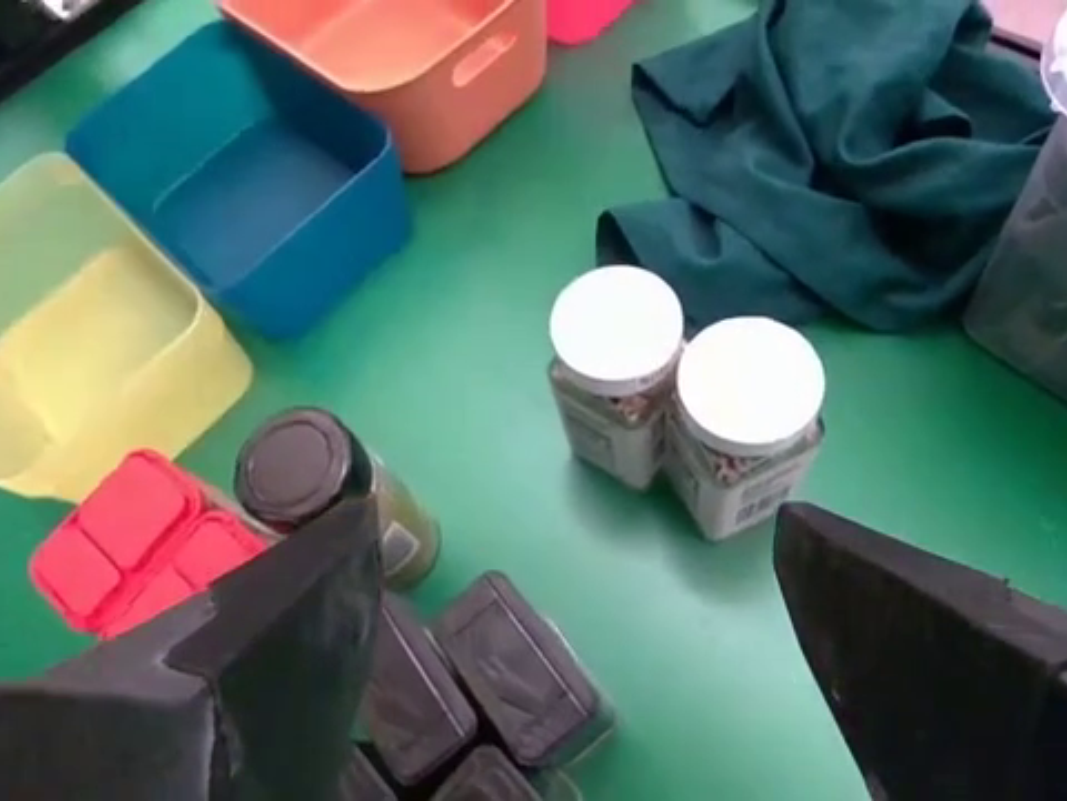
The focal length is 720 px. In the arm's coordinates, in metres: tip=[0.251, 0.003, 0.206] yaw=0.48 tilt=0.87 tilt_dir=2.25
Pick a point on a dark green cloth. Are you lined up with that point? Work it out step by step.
Dark green cloth: pixel (845, 123)
Going straight down, the gripper lands at: (657, 692)
Offset right in the picture ≈ 0.107 m
Offset up in the picture ≈ 0.226 m
Picture right, in the arm's axes = (cos(yaw), sin(yaw)) = (cos(0.48), sin(0.48)) = (0.887, 0.462)
Picture up, in the arm's axes = (-sin(yaw), cos(yaw)) = (-0.462, 0.887)
Move = offset right · picture right + offset up · picture up = 0.107 · (0.887, 0.462) + 0.226 · (-0.462, 0.887) = (-0.010, 0.250) m
Goal = tip + move = (0.251, 0.003) + (-0.010, 0.250) = (0.241, 0.253) m
Length of the move = √((-0.010)² + 0.250²) = 0.250 m
Lined up (within 0.02 m)? 0.250 ≥ 0.02, so no
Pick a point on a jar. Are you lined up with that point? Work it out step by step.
Jar: pixel (619, 319)
Going straight down, the gripper lands at: (657, 692)
Offset right in the picture ≈ 0.003 m
Offset up in the picture ≈ 0.108 m
Picture right, in the arm's axes = (cos(yaw), sin(yaw)) = (cos(0.48), sin(0.48)) = (0.887, 0.462)
Picture up, in the arm's axes = (-sin(yaw), cos(yaw)) = (-0.462, 0.887)
Move = offset right · picture right + offset up · picture up = 0.003 · (0.887, 0.462) + 0.108 · (-0.462, 0.887) = (-0.047, 0.097) m
Goal = tip + move = (0.251, 0.003) + (-0.047, 0.097) = (0.204, 0.100) m
Length of the move = √((-0.047)² + 0.097²) = 0.108 m
Lined up (within 0.02 m)? 0.108 ≥ 0.02, so no
